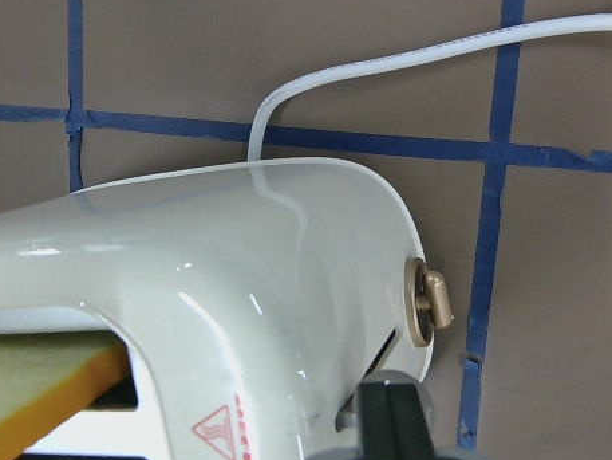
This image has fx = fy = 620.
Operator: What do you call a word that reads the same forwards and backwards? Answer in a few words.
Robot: A palindrome
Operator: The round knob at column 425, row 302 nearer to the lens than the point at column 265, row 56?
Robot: Yes
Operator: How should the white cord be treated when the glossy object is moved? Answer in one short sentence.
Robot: Keep the cord slack and avoid pulling or sharply bending it.
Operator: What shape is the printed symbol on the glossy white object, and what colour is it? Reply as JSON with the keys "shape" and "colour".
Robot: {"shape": "triangle", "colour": "red"}
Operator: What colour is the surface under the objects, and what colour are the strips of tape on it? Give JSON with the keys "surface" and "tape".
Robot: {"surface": "brown", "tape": "blue"}
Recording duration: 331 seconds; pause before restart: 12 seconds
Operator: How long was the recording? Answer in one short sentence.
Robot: The recording lasted 331 seconds.
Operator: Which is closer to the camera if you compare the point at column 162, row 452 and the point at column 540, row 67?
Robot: point at column 162, row 452
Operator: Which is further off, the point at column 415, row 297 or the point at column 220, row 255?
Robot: point at column 415, row 297
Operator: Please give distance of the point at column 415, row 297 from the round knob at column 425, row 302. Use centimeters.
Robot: 1.1
